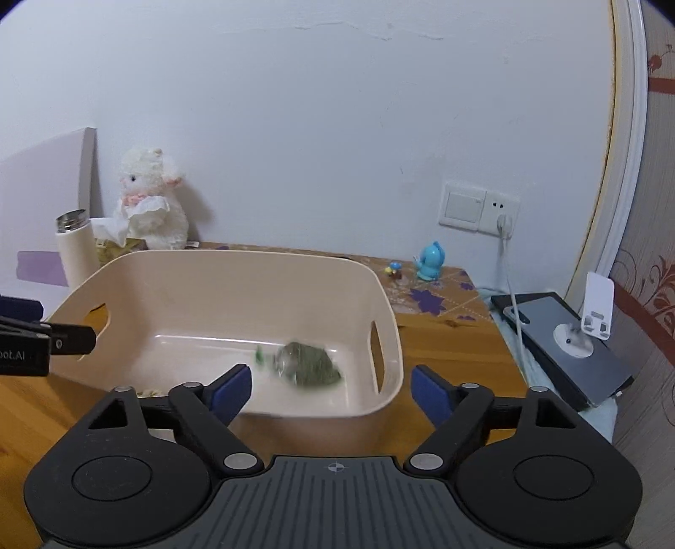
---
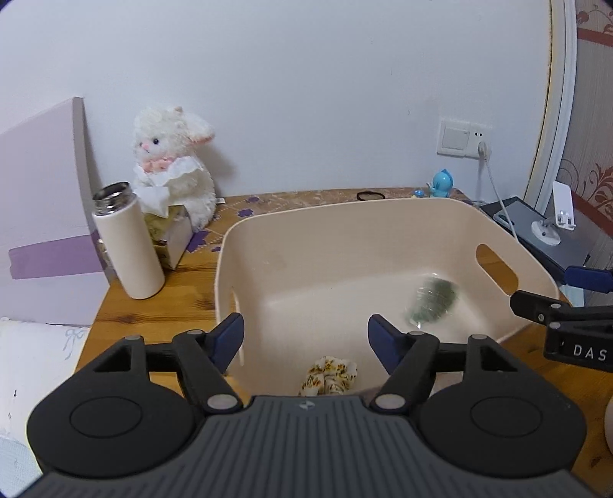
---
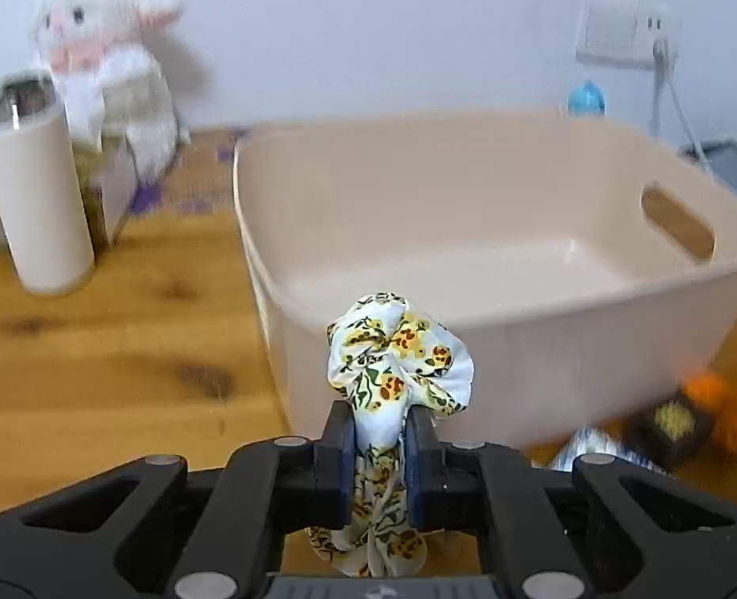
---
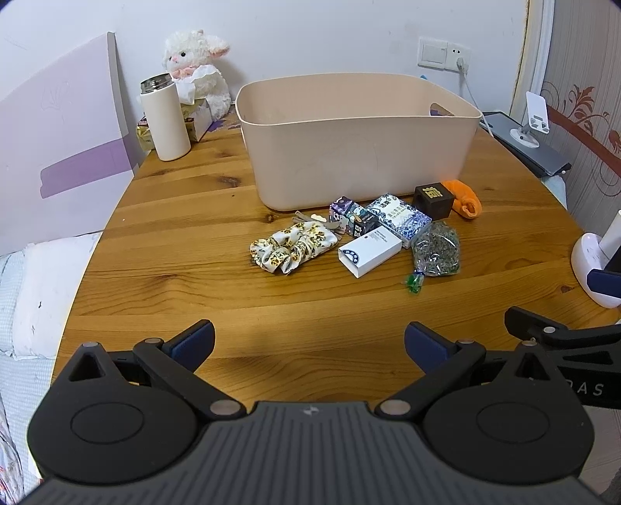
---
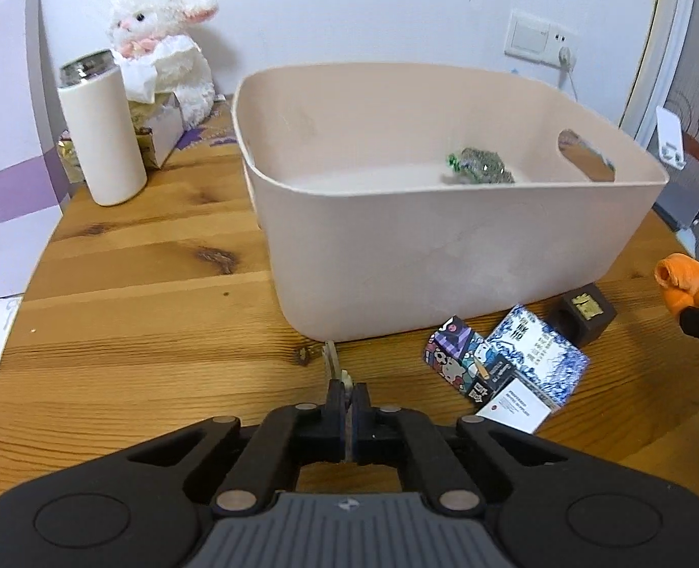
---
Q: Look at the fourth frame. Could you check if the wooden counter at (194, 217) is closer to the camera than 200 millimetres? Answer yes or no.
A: no
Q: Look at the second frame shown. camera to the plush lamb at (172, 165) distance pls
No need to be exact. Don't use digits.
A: four hundred ten millimetres
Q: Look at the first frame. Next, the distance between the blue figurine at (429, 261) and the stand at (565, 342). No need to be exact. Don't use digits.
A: three hundred ten millimetres
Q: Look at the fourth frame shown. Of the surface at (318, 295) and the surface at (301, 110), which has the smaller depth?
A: the surface at (318, 295)
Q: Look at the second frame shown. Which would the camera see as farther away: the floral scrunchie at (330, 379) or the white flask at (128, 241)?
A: the white flask
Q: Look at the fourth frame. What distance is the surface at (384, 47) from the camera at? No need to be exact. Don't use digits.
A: five hundred eighty-six millimetres
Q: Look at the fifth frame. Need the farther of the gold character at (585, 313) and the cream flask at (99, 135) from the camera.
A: the cream flask
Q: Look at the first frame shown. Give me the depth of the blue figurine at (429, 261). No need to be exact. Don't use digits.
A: five hundred thirty-eight millimetres
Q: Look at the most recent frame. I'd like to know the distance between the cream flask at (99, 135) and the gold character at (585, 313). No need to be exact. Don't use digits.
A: four hundred twelve millimetres
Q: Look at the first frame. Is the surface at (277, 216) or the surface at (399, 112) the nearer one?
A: the surface at (399, 112)
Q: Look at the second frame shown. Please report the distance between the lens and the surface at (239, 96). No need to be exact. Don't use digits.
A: four hundred sixty-nine millimetres
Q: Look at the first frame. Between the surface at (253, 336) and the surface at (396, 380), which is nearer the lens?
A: the surface at (396, 380)
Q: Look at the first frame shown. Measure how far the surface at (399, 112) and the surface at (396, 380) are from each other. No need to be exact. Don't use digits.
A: four hundred ninety-one millimetres
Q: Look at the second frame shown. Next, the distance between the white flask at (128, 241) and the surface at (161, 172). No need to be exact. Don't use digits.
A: one hundred sixty-eight millimetres
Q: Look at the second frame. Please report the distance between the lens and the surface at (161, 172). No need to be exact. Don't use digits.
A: four hundred twelve millimetres
